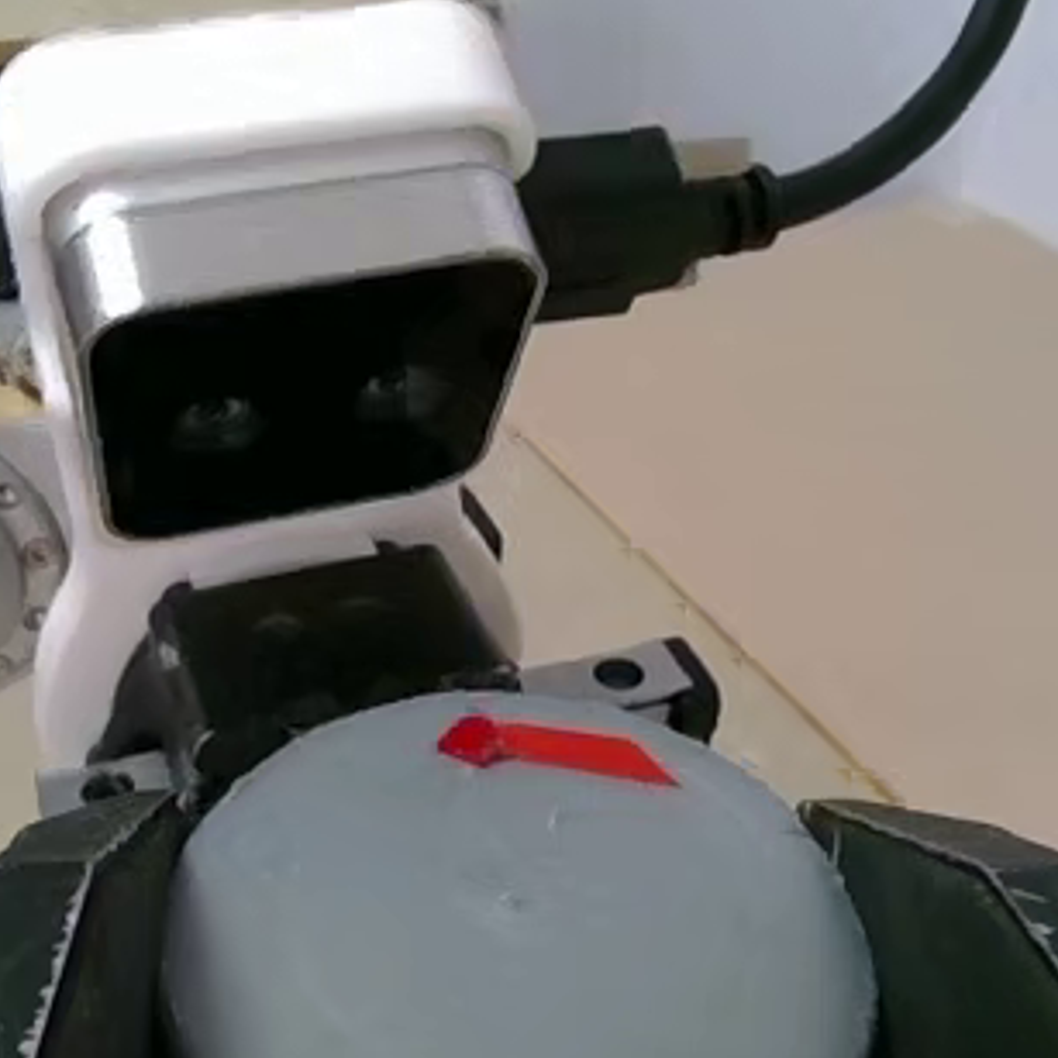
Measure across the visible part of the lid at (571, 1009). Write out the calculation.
Actual span: about 4.4 cm
Edges: (170, 1009), (873, 1009)
Apparent span = 873 - 170 = 703 px
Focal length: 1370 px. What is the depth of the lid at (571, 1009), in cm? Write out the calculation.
Depth = focal length * actual span / apparent span = 1370 * 4.4 / 703 = 8.6 cm
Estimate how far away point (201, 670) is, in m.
0.15
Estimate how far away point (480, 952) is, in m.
0.09
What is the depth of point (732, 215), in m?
0.14
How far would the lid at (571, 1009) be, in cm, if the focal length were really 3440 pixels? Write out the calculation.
Depth = focal length * actual span / apparent span = 3440 * 4.4 / 703 = 21.5 cm
